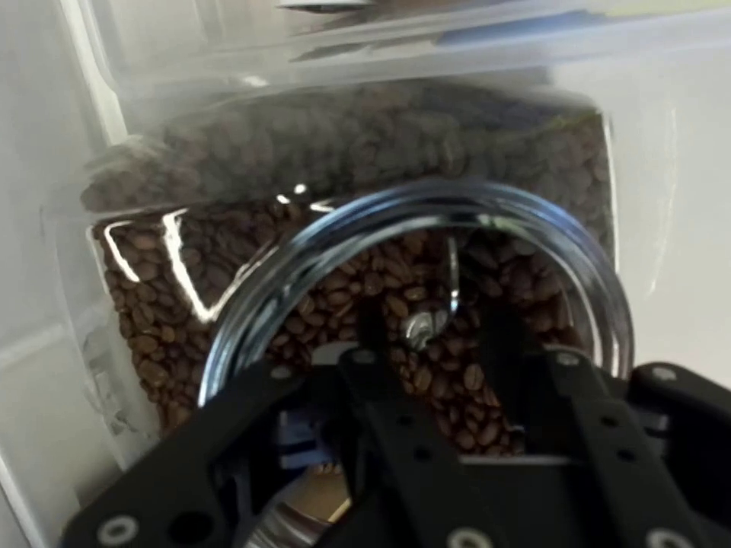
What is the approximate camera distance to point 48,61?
0.810 ft

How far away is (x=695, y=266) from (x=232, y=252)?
0.206 m

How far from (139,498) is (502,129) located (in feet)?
0.443

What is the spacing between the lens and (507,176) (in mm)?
163

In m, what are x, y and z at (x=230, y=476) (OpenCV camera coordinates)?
(-0.023, 0.034, 0.093)

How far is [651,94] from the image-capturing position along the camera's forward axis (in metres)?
0.234

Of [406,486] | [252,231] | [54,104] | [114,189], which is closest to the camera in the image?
[406,486]

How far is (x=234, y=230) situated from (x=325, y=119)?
5.6 cm

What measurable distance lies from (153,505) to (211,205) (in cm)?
8.2

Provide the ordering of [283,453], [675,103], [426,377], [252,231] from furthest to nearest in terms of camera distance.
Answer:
[675,103]
[426,377]
[252,231]
[283,453]

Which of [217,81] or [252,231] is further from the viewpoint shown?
[217,81]

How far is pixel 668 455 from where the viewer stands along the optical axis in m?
0.125

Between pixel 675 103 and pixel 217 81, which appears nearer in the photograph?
pixel 675 103

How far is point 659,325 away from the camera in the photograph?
26.9cm

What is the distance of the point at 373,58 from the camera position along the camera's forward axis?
248 mm

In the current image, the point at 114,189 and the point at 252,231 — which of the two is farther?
the point at 114,189

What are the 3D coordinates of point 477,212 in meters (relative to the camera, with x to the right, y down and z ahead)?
(0.027, -0.015, 0.139)

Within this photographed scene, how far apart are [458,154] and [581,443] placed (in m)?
0.091

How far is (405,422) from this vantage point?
0.317ft

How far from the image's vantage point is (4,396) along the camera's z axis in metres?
0.247

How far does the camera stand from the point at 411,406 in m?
0.102

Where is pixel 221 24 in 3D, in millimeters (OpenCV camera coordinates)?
(-79, -136, 299)

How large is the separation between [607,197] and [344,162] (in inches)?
3.46
